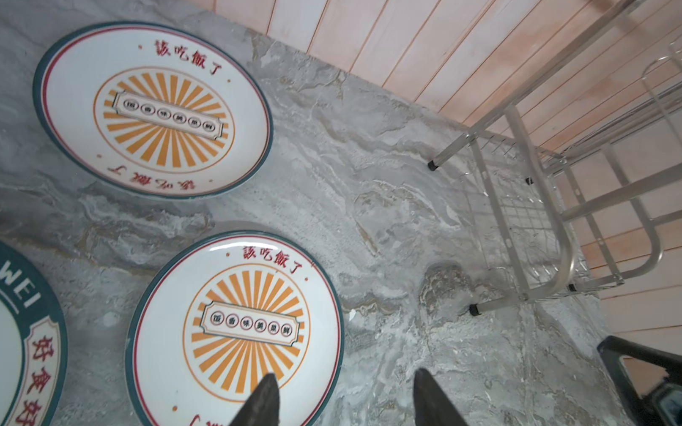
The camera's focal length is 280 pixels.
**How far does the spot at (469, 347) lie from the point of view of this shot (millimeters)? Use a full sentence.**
The spot at (469, 347) lies at roughly 376 mm from the camera.

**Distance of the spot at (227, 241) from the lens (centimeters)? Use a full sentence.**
The spot at (227, 241) appears at a camera distance of 27.2 cm.

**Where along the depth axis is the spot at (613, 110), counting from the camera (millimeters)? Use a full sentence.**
Relative to the camera, the spot at (613, 110) sits at a depth of 626 mm.

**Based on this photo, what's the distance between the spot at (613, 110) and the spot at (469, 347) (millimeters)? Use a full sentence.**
The segment joining the spot at (613, 110) and the spot at (469, 347) has a length of 627 mm.

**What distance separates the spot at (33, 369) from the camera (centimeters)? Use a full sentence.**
The spot at (33, 369) has a depth from the camera of 18.4 cm.

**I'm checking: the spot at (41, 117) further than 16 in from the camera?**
no

